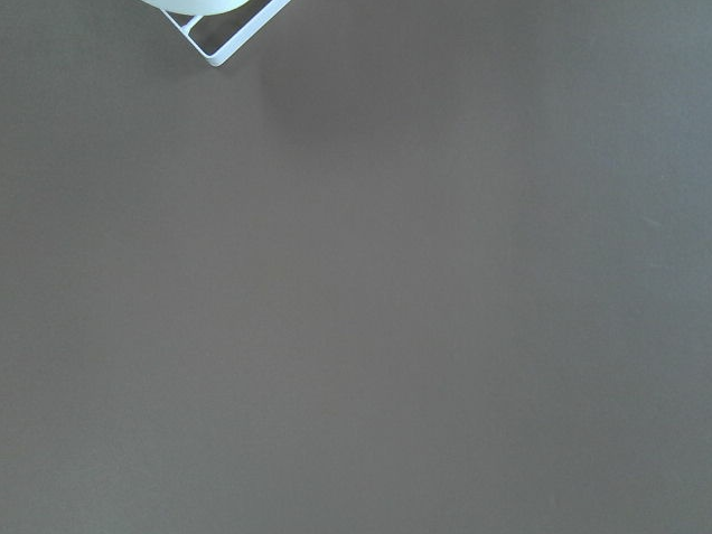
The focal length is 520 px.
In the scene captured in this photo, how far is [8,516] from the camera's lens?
0.331 metres

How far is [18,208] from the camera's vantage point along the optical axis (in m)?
0.329

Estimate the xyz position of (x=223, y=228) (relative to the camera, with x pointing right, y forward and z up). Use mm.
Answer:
(-83, 328, 24)

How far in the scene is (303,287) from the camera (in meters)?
0.328

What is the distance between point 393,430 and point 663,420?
170 mm

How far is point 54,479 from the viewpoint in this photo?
1.085ft

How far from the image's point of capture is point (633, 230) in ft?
1.069

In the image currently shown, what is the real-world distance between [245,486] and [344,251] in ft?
0.530

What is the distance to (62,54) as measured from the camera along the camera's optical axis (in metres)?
0.328

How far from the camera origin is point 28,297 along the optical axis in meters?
0.330

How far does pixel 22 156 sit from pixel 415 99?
0.822ft

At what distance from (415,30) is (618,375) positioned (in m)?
0.251

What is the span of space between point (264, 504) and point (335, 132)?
0.784 ft

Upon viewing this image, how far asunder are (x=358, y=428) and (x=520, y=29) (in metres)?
0.270

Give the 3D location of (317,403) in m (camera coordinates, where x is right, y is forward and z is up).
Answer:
(-0.024, 0.329, -0.086)

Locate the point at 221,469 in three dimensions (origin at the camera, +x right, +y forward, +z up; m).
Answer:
(-0.085, 0.330, -0.128)

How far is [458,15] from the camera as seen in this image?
325mm

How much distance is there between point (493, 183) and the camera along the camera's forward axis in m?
0.326
